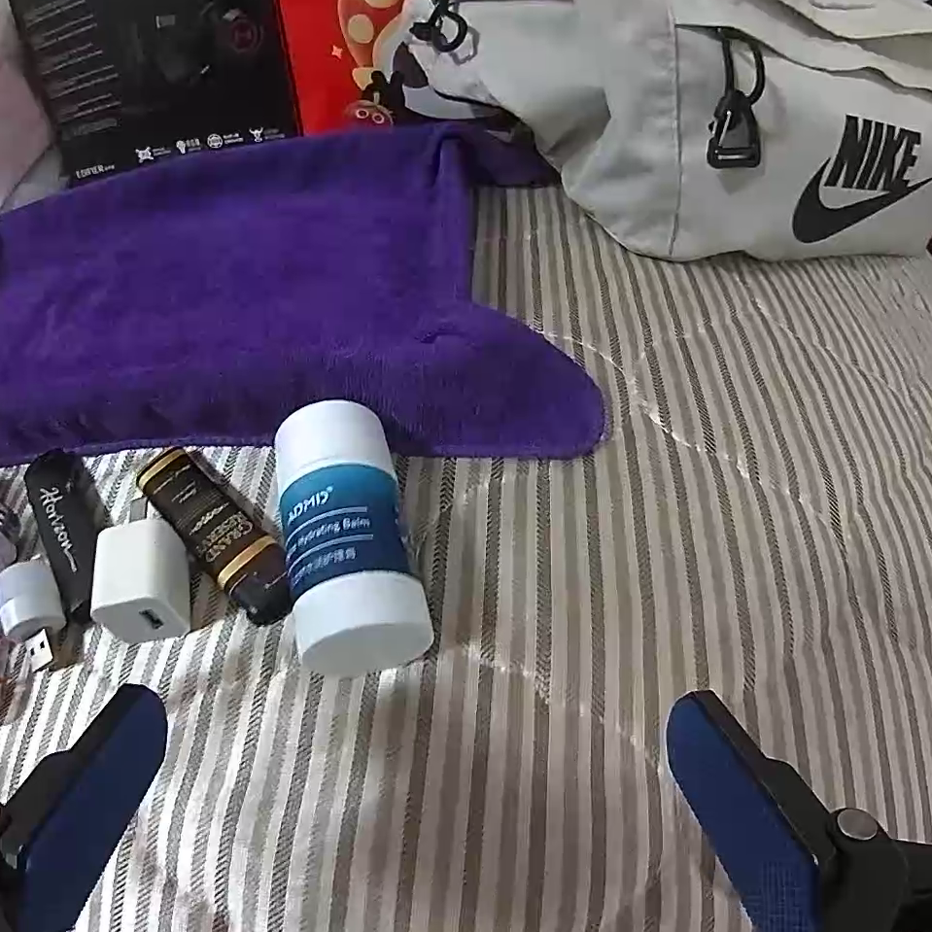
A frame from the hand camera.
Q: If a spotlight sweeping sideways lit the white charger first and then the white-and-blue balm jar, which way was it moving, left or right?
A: right
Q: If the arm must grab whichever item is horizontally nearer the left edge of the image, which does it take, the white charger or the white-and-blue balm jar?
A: the white charger
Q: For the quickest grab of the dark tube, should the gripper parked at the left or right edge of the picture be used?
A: left
